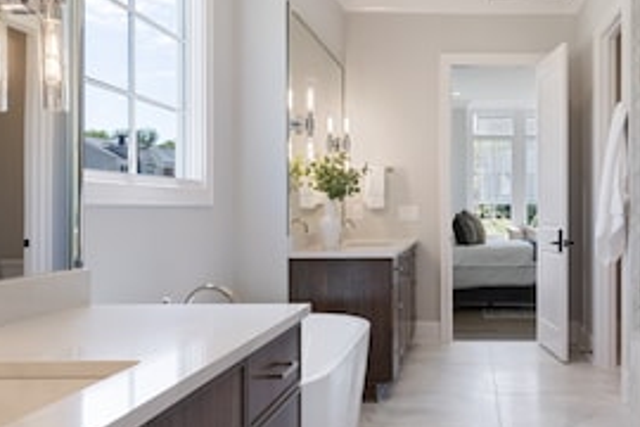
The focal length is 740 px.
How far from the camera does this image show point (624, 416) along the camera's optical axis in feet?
11.7

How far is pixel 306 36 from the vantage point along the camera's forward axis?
4.61 metres

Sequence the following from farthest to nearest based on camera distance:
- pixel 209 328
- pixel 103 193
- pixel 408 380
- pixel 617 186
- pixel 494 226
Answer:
pixel 494 226, pixel 408 380, pixel 617 186, pixel 103 193, pixel 209 328

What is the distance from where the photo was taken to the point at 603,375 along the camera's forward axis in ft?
14.5

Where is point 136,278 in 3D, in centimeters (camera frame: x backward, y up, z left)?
(-297, -24, 65)

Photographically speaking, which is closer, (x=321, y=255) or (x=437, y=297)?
(x=321, y=255)

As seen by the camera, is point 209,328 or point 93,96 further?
point 93,96

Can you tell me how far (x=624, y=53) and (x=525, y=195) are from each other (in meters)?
5.85

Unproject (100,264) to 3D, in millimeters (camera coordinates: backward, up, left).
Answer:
(-2716, -168, 708)

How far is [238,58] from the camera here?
4.07m

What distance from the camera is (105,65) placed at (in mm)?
2873

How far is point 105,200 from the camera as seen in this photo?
107 inches

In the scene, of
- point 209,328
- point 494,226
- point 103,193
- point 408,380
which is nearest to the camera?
point 209,328

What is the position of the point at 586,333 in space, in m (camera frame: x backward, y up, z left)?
(-5.27, -0.90, -1.99)

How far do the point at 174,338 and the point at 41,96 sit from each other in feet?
2.45

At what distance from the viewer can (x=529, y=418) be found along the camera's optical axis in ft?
11.9

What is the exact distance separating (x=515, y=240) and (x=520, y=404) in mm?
4233

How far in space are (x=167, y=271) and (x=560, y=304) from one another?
108 inches

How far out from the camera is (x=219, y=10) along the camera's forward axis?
3.82 m

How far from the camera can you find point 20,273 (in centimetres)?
190

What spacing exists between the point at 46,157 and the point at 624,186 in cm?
295

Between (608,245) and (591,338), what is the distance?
1314 millimetres

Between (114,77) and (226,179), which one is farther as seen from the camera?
(226,179)
